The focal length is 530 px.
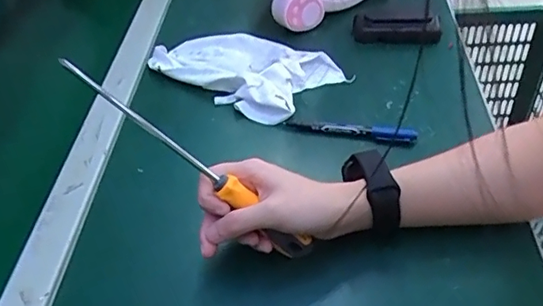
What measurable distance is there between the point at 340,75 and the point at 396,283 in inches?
10.66

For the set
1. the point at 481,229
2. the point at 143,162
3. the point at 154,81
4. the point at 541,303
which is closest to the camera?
the point at 541,303

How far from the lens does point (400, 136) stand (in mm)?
533

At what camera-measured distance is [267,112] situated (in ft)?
1.861

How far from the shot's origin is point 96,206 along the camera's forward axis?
1.625 ft

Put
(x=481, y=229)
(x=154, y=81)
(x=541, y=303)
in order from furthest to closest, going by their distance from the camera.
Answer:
(x=154, y=81) → (x=481, y=229) → (x=541, y=303)

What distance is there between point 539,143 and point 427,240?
0.128 metres

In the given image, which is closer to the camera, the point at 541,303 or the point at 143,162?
the point at 541,303

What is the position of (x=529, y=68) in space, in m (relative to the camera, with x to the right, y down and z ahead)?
(0.644, -0.210, 1.316)

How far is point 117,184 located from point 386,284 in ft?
0.888

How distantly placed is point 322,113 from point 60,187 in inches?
10.71

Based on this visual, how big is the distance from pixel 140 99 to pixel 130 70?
6.7 centimetres

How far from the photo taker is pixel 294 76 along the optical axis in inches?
23.18

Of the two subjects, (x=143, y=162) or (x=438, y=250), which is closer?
(x=438, y=250)

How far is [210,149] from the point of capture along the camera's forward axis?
562mm

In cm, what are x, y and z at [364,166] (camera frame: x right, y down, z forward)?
(7.9, 1.1, 45.0)

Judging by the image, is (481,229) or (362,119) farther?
(362,119)

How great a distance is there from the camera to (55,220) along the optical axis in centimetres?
48.9

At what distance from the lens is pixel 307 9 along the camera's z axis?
659 mm

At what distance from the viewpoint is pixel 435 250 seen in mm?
437

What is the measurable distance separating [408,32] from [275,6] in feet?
0.543

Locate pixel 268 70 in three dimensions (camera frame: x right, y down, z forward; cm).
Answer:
(-0.3, -8.9, 57.3)

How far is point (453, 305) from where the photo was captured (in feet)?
1.342
